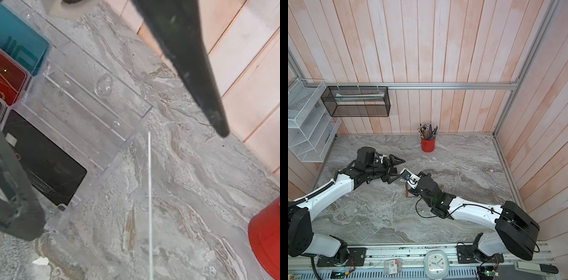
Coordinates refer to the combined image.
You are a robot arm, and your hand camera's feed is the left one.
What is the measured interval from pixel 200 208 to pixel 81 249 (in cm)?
16.1

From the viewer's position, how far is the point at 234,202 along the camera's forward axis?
0.447 metres

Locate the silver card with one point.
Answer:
(150, 210)

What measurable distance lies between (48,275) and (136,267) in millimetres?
83

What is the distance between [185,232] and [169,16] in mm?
327

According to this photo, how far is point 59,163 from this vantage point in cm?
30.6

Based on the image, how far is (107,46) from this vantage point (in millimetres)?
538

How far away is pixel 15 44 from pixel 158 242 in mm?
230

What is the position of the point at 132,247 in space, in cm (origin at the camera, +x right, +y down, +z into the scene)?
(-0.8, 10.0, 33.4)

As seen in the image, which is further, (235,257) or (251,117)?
(251,117)

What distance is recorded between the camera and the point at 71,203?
330 millimetres

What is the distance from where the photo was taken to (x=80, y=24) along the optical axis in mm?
542

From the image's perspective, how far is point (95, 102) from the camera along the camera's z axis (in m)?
0.324

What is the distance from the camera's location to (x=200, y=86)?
9.3 cm

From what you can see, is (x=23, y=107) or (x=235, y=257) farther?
(x=235, y=257)

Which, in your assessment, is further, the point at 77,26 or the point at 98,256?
the point at 77,26

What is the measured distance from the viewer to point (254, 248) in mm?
406

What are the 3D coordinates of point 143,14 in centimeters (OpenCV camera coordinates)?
(0.1, -2.7, 7.6)
